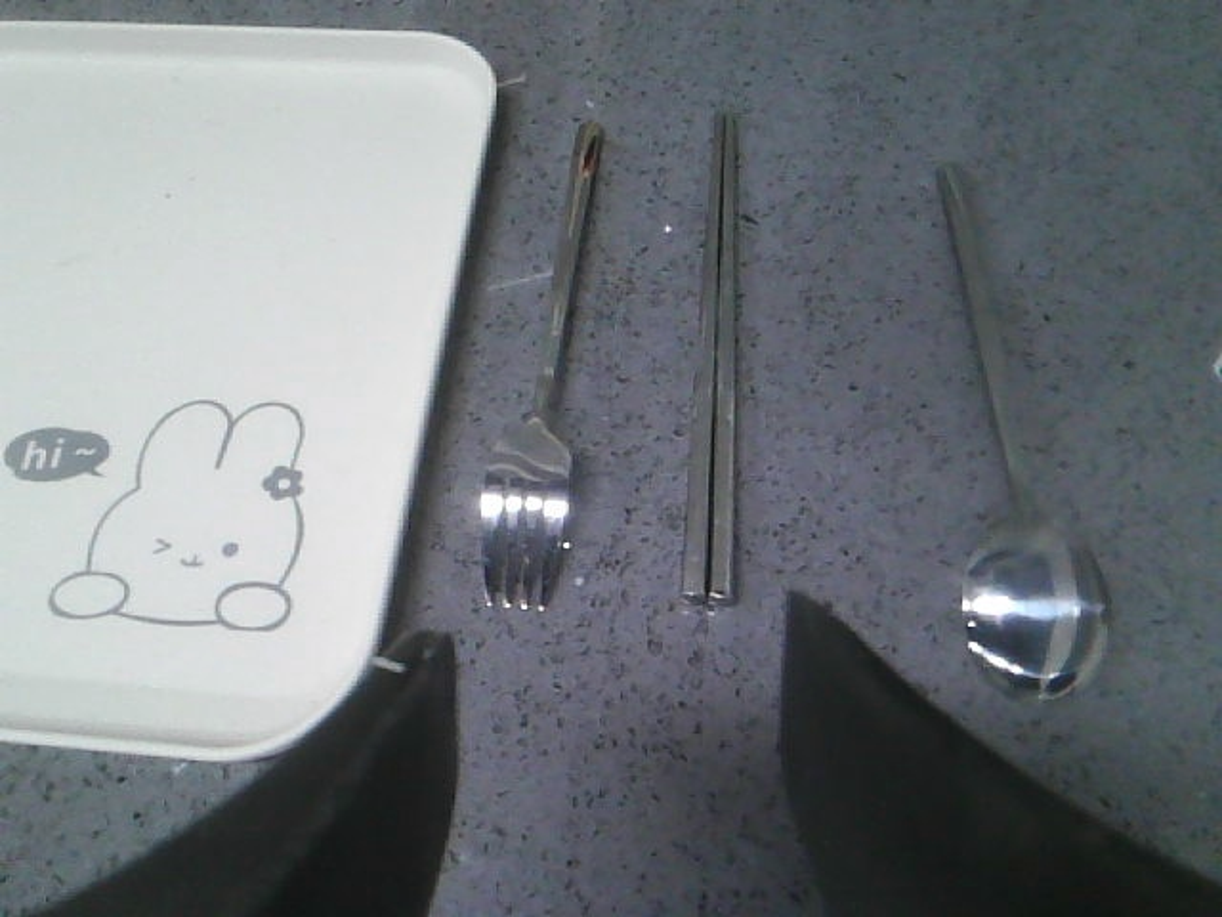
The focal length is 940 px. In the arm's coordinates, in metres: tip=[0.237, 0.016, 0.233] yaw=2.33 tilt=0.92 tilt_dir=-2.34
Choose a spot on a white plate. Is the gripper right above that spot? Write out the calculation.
White plate: pixel (235, 205)
Where the gripper would land: (665, 852)
Error right in the image ≈ -0.139 m
Error up in the image ≈ 0.209 m
Image right, in the arm's axes = (cos(yaw), sin(yaw)) = (cos(2.33), sin(2.33)) = (-0.688, 0.725)
Image up, in the arm's axes = (-sin(yaw), cos(yaw)) = (-0.725, -0.688)
Move = error right * image right + error up * image up = -0.139 * (-0.688, 0.725) + 0.209 * (-0.725, -0.688) = (-0.056, -0.245) m
Goal = tip + move = (0.237, 0.016) + (-0.056, -0.245) = (0.181, -0.229) m
Distance to move = sqrt((-0.056)^2 + (-0.245)^2) = 0.251 m
Lined up (within 0.02 m)? 0.251 >= 0.02, so no
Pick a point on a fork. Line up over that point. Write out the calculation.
Fork: pixel (527, 478)
Where the gripper would land: (665, 852)
Error right in the image ≈ -0.034 m
Error up in the image ≈ 0.097 m
Image right, in the arm's axes = (cos(yaw), sin(yaw)) = (cos(2.33), sin(2.33)) = (-0.688, 0.725)
Image up, in the arm's axes = (-sin(yaw), cos(yaw)) = (-0.725, -0.688)
Move = error right * image right + error up * image up = -0.034 * (-0.688, 0.725) + 0.097 * (-0.725, -0.688) = (-0.047, -0.091) m
Goal = tip + move = (0.237, 0.016) + (-0.047, -0.091) = (0.190, -0.075) m
Distance to move = sqrt((-0.047)^2 + (-0.091)^2) = 0.102 m
Lined up to begin with (within 0.02 m)? 0.102 >= 0.02, so no
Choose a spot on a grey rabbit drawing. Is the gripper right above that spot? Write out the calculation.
Grey rabbit drawing: pixel (197, 545)
Where the gripper would land: (665, 852)
Error right in the image ≈ -0.127 m
Error up in the image ≈ 0.082 m
Image right, in the arm's axes = (cos(yaw), sin(yaw)) = (cos(2.33), sin(2.33)) = (-0.688, 0.725)
Image up, in the arm's axes = (-sin(yaw), cos(yaw)) = (-0.725, -0.688)
Move = error right * image right + error up * image up = -0.127 * (-0.688, 0.725) + 0.082 * (-0.725, -0.688) = (0.028, -0.148) m
Goal = tip + move = (0.237, 0.016) + (0.028, -0.148) = (0.265, -0.132) m
Distance to move = sqrt(0.028^2 + (-0.148)^2) = 0.151 m
Lined up (within 0.02 m)? 0.151 >= 0.02, so no
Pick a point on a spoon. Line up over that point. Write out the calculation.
Spoon: pixel (1033, 583)
Where the gripper would land: (665, 852)
Error right in the image ≈ 0.100 m
Error up in the image ≈ 0.063 m
Image right, in the arm's axes = (cos(yaw), sin(yaw)) = (cos(2.33), sin(2.33)) = (-0.688, 0.725)
Image up, in the arm's axes = (-sin(yaw), cos(yaw)) = (-0.725, -0.688)
Move = error right * image right + error up * image up = 0.100 * (-0.688, 0.725) + 0.063 * (-0.725, -0.688) = (-0.114, 0.029) m
Goal = tip + move = (0.237, 0.016) + (-0.114, 0.029) = (0.123, 0.045) m
Distance to move = sqrt((-0.114)^2 + 0.029^2) = 0.118 m
Lined up to begin with (within 0.02 m)? 0.118 >= 0.02, so no
